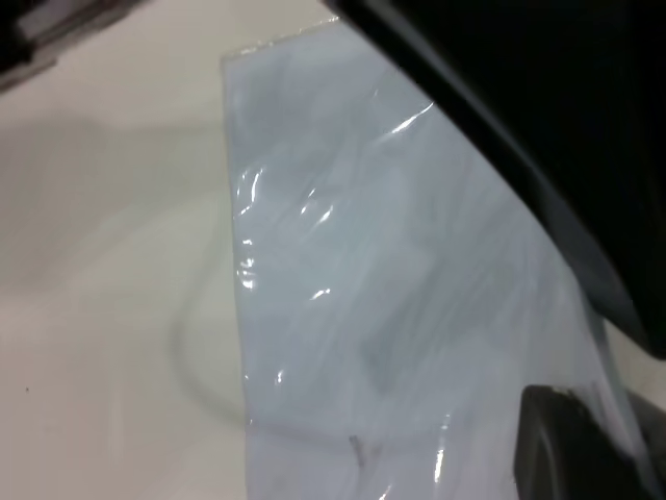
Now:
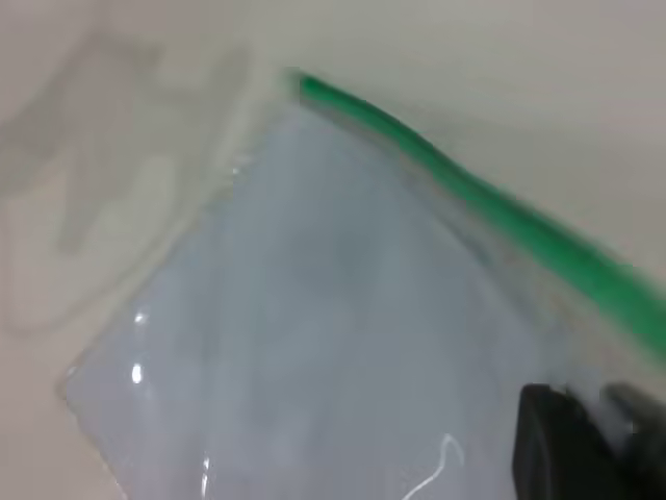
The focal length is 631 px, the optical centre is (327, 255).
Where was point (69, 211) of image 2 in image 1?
[298, 96]
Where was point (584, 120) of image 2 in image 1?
out of view
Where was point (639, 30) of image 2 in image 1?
out of view
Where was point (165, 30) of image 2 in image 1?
out of view
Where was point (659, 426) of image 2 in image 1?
on the gripper
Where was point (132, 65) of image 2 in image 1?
out of view
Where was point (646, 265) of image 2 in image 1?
out of view
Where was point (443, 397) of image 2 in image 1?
out of view
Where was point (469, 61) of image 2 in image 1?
out of view
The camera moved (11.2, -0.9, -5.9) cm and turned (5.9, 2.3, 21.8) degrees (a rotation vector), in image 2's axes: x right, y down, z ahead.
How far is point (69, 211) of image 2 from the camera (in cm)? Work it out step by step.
In image 1: (298, 96)
Lens distortion: small
Without the rotation = (298, 96) rotated by (-5.9, -2.3, -21.8) degrees = (230, 188)
Parallax in x = 230 - 69 = 161 px
Pixels from centre = 230 - 327 = -97 px
Depth = (focal length * move right - pixels from centre * move ahead) / parallax = (631 * 11.2 - (-97) * (-5.9)) / 161 = (7067.2 - 572.3) / 161 = 6494.9 / 161 = 40.3 cm
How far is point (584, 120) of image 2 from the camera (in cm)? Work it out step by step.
In image 1: out of view, so can't triangulate
Depth: about 28.7 cm
